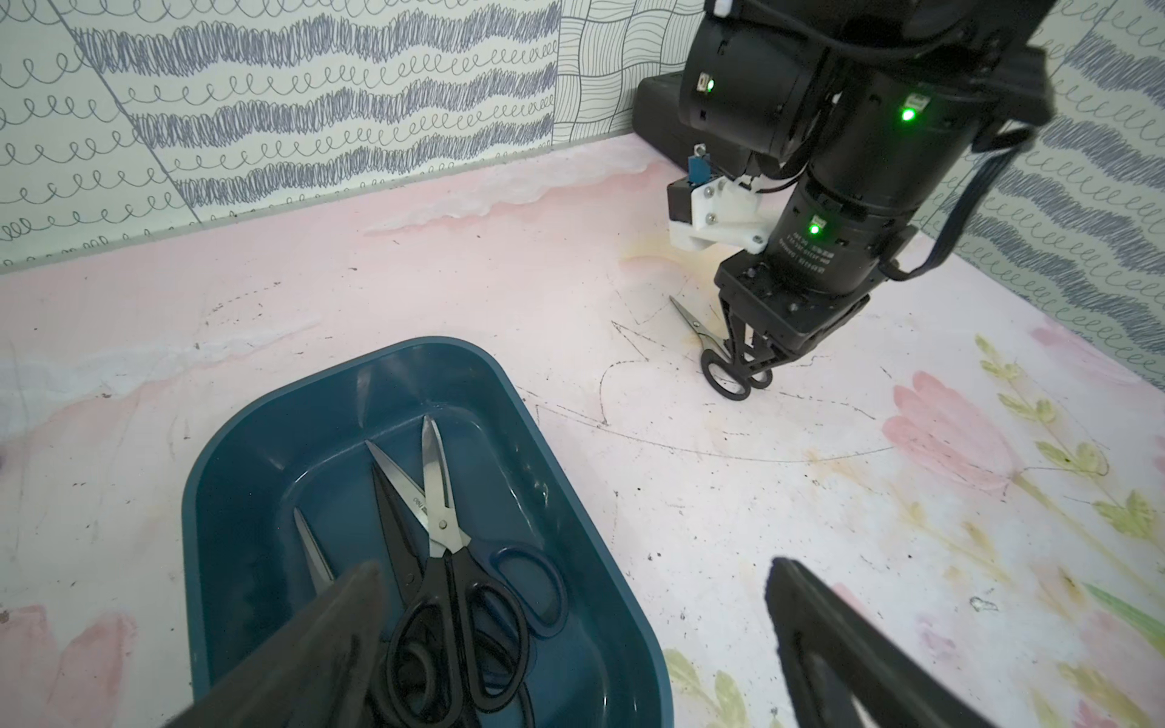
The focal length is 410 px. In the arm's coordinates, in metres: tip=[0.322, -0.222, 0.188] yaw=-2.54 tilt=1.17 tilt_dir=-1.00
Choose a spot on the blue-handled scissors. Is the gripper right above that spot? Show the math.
Blue-handled scissors: at (491, 552)
Going straight down, the gripper lands at: (554, 665)
Offset right in the picture ~ -0.040 m
Offset up in the picture ~ 0.052 m
Picture right, in the arm's axes = (cos(yaw), sin(yaw)) = (cos(-2.54), sin(-2.54)) = (-0.824, -0.566)
Picture up, in the arm's axes = (-sin(yaw), cos(yaw)) = (0.566, -0.824)
Move = offset right * picture right + offset up * picture up = -0.040 * (-0.824, -0.566) + 0.052 * (0.566, -0.824) = (0.062, -0.020) m
Goal = tip + move = (0.322, -0.222) + (0.062, -0.020) = (0.384, -0.242) m
Distance to move = sqrt(0.062**2 + (-0.020)**2) = 0.065 m
Lined up (within 0.02 m)? 0.065 >= 0.02, so no
